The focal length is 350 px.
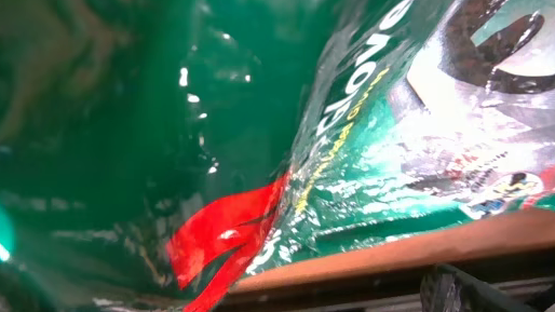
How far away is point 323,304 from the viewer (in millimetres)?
257

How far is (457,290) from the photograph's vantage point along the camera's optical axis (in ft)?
0.280

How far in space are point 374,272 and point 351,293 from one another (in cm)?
3.1

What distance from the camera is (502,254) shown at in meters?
0.234

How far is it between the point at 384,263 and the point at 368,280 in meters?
0.022

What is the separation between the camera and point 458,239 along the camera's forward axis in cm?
21.2

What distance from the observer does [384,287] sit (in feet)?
0.829

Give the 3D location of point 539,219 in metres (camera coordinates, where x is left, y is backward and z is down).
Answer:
(-0.151, -0.206, 0.037)

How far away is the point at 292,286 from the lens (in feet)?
0.779

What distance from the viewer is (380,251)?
214mm

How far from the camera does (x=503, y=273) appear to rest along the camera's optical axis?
0.255 meters

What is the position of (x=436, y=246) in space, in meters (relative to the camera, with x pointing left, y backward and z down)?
(-0.097, -0.216, 0.055)

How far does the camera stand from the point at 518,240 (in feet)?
0.726

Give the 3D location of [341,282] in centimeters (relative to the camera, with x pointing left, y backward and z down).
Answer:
(-4.4, -23.9, 8.6)
